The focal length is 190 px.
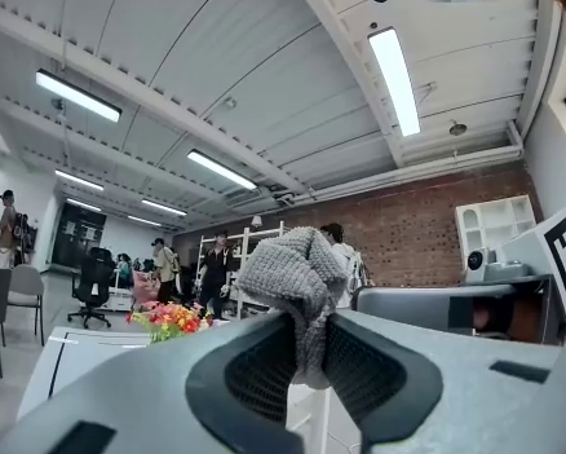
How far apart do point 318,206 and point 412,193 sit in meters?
1.788

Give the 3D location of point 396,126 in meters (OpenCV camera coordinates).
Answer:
(1.452, -1.312, 2.085)

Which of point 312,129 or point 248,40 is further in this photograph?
point 312,129

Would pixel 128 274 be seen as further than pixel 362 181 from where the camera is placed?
Yes

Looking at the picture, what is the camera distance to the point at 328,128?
7.745 feet

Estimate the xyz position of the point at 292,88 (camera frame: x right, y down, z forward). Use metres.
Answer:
(0.074, -1.494, 1.821)

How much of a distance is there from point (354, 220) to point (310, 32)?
2.789 meters

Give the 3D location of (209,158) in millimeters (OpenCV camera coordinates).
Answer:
(-1065, -970, 2659)

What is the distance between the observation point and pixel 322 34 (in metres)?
1.192

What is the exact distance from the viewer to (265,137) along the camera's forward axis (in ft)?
8.813

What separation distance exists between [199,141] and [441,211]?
3889mm

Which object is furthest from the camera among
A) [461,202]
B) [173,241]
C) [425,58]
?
[173,241]

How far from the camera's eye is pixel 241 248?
14.722ft

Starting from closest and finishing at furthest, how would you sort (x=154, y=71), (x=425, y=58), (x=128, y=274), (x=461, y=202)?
(x=425, y=58) < (x=154, y=71) < (x=461, y=202) < (x=128, y=274)

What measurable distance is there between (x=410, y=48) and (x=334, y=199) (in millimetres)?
2740

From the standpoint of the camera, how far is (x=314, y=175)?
360.5cm

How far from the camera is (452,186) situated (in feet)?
7.430

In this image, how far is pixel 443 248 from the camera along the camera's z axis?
2.239 metres

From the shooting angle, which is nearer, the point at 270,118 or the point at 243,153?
the point at 270,118

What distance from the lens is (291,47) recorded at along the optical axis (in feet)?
4.442

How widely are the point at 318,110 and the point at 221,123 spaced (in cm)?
132.4

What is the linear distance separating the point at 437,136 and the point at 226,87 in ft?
9.279

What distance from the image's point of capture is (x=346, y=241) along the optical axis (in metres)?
3.284
